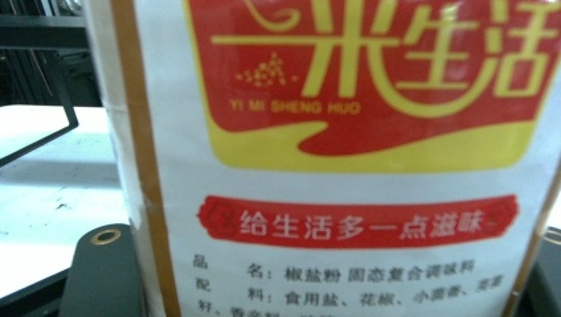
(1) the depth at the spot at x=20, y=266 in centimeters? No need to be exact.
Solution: Roughly 20 cm.
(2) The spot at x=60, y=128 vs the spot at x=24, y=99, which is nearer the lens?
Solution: The spot at x=60, y=128 is nearer.
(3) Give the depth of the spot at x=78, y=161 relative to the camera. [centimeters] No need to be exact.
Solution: Around 33 cm.
